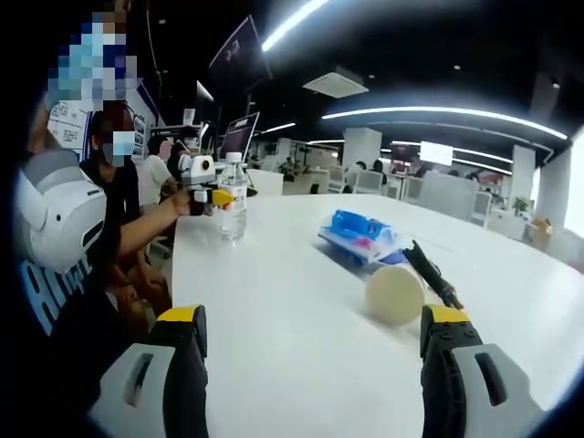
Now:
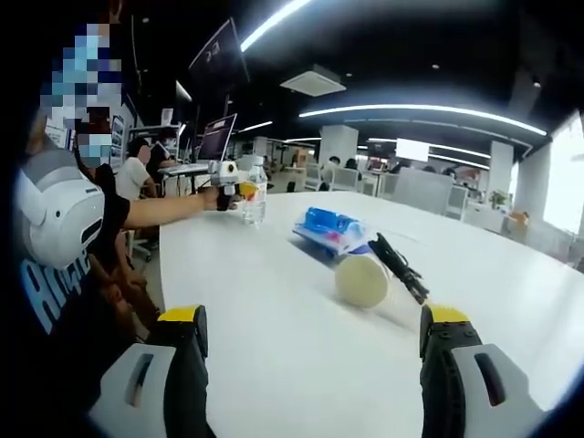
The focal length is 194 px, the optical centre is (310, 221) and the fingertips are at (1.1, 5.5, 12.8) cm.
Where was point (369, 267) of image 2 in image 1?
[405, 280]
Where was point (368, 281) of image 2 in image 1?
[403, 295]
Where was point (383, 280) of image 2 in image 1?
[420, 295]
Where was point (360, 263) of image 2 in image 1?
[396, 275]
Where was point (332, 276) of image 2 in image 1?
[362, 288]
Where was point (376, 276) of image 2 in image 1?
[412, 290]
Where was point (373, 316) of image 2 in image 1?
[405, 333]
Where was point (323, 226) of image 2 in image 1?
[351, 231]
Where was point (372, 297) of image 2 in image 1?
[407, 314]
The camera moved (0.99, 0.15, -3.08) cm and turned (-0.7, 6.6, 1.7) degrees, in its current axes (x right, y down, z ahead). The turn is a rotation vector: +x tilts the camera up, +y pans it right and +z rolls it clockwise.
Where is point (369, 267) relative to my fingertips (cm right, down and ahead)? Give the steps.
Match in image 1: (405, 280)
Lens distortion: too large to triangulate
Estimated depth ≈ 22.3 cm
Right of the camera ≈ 7.1 cm
Down from the camera ≈ 5.6 cm
Offset = (right, down, depth) - fingertips = (7.1, 5.6, 22.3) - (1.1, 5.5, 12.8) = (6.0, 0.1, 9.5) cm
Between the fingers? no
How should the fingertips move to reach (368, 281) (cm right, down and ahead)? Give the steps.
Match in image 1: (403, 295)
Lens distortion: too large to triangulate
Estimated depth ≈ 22.4 cm
Right of the camera ≈ 7.1 cm
Down from the camera ≈ 7.4 cm
Offset = (right, down, depth) - fingertips = (7.1, 7.4, 22.4) - (1.1, 5.5, 12.8) = (6.0, 1.9, 9.6) cm
Between the fingers? no
